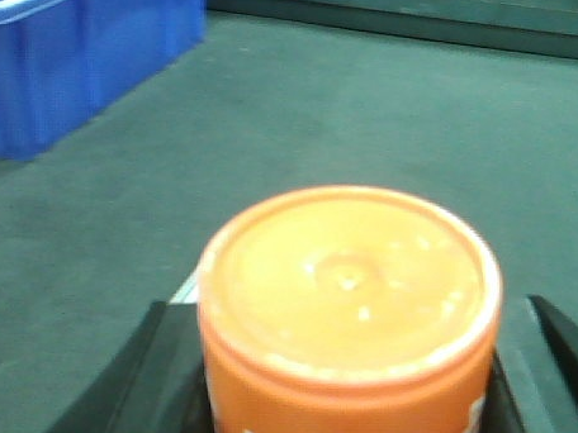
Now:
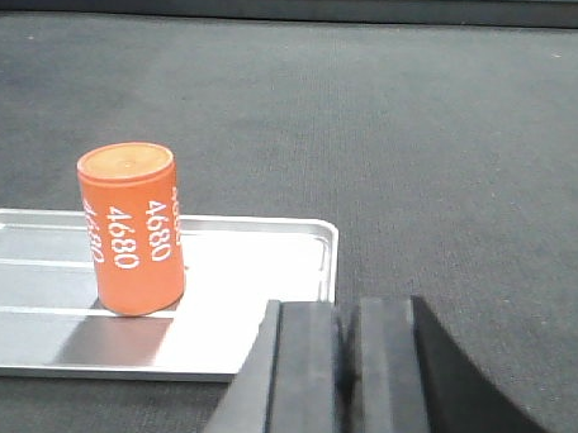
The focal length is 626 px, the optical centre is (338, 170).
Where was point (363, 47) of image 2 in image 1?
[527, 87]
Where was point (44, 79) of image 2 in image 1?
[258, 99]
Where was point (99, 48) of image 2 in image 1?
[298, 67]
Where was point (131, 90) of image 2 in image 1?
[324, 119]
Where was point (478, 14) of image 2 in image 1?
out of view
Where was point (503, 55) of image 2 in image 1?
out of view
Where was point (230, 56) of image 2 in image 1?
[405, 86]
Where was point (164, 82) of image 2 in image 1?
[350, 113]
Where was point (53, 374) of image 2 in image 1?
hidden
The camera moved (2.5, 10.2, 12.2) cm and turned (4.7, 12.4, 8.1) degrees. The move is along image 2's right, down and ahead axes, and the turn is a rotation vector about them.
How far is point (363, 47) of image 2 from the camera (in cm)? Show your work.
In image 1: (527, 87)
Lens distortion: small
Corrected for the turn = (527, 87) rotated by (-4.7, -12.4, -8.1) degrees = (376, 126)
Shift in y = 126 - 47 = 79 px
Pixels from centre = 126 - 170 = -44 px
Depth = (focal length * move down - pixels from centre * move ahead) / shift = (626 * 10.2 - (-44) * 12.2) / 79 = (6385.2 - (-536.8)) / 79 = 6922 / 79 = 87.6 cm
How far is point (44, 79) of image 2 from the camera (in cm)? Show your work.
In image 1: (258, 99)
Lens distortion: small
Corrected for the turn = (258, 99) rotated by (-4.7, -12.4, -8.1) degrees = (109, 171)
Shift in y = 171 - 79 = 92 px
Pixels from centre = 171 - 170 = 1 px
Depth = (focal length * move down - pixels from centre * move ahead) / shift = (626 * 10.2 - 1 * 12.2) / 92 = (6385.2 - 12.2) / 92 = 6373 / 92 = 69.3 cm
